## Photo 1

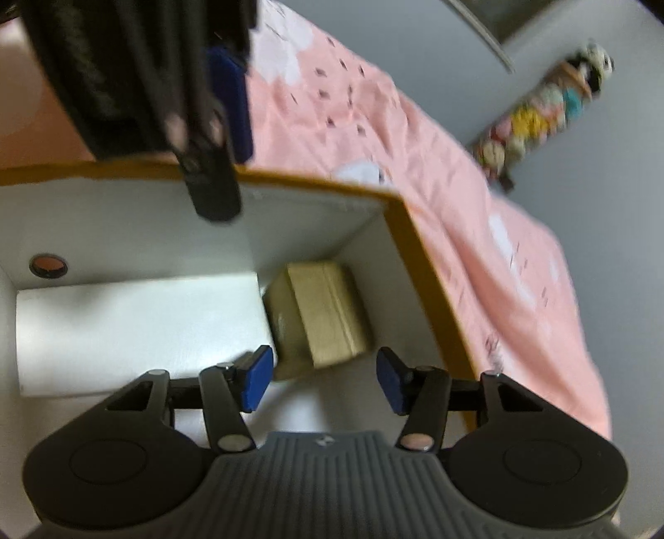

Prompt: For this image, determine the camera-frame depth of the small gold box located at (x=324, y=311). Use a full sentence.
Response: The estimated depth of the small gold box located at (x=324, y=311) from the camera is 16.8 cm.

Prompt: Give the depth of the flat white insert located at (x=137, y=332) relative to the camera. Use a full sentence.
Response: The flat white insert located at (x=137, y=332) lies at roughly 14.0 cm from the camera.

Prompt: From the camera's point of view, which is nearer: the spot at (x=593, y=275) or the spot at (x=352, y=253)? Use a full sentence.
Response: When the spot at (x=593, y=275) and the spot at (x=352, y=253) are compared by distance to the camera, the closer is the spot at (x=352, y=253).

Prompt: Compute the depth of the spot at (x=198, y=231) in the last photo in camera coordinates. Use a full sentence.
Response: From the lens, the spot at (x=198, y=231) in the last photo is about 13.2 cm away.

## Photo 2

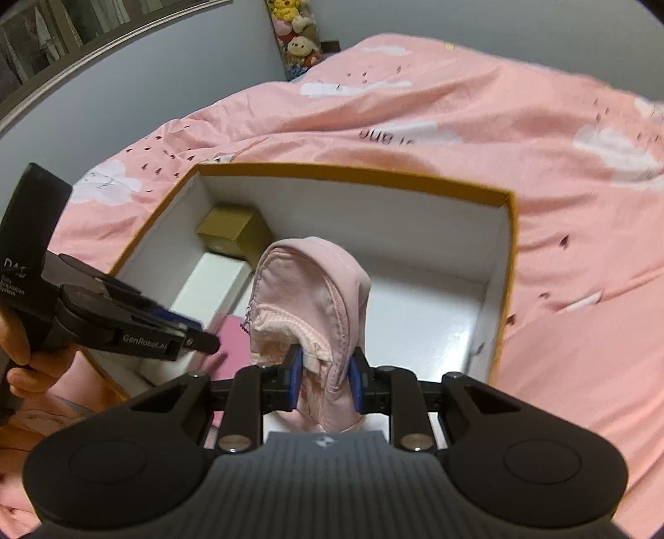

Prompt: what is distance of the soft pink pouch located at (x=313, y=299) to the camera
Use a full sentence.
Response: The soft pink pouch located at (x=313, y=299) sits 14.1 cm from the camera.

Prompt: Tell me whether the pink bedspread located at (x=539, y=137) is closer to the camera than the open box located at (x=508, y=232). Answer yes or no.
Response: No.

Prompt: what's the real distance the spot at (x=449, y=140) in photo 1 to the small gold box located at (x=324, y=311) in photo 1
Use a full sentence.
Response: The distance from the spot at (x=449, y=140) in photo 1 to the small gold box located at (x=324, y=311) in photo 1 is 38.0 cm.

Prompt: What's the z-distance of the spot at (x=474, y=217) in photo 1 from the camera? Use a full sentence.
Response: The picture puts the spot at (x=474, y=217) in photo 1 at a depth of 36.7 cm.

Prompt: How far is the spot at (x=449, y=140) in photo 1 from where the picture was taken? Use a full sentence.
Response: The spot at (x=449, y=140) in photo 1 lies at roughly 41.1 cm from the camera.

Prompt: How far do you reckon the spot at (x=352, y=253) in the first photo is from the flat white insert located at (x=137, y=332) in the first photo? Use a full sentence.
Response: The straight-line distance between the spot at (x=352, y=253) in the first photo and the flat white insert located at (x=137, y=332) in the first photo is 13.0 cm.

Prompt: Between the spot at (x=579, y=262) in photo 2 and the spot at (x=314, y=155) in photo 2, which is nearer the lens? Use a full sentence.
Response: Between the spot at (x=579, y=262) in photo 2 and the spot at (x=314, y=155) in photo 2, the nearer to the camera turns out to be the spot at (x=579, y=262) in photo 2.

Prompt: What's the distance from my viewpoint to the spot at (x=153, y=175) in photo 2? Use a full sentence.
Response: The spot at (x=153, y=175) in photo 2 lies at roughly 46.0 cm from the camera.

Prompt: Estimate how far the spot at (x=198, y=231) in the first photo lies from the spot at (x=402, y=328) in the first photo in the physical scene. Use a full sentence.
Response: The 3D distance between the spot at (x=402, y=328) in the first photo and the spot at (x=198, y=231) in the first photo comes to 11.0 cm.

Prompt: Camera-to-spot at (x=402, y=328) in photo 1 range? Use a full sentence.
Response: The depth of the spot at (x=402, y=328) in photo 1 is 15.6 cm.

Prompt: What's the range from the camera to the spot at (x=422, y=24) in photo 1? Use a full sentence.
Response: The depth of the spot at (x=422, y=24) in photo 1 is 92.1 cm.

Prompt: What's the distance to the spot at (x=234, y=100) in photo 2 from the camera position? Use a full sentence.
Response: The spot at (x=234, y=100) in photo 2 is at a depth of 51.0 cm.

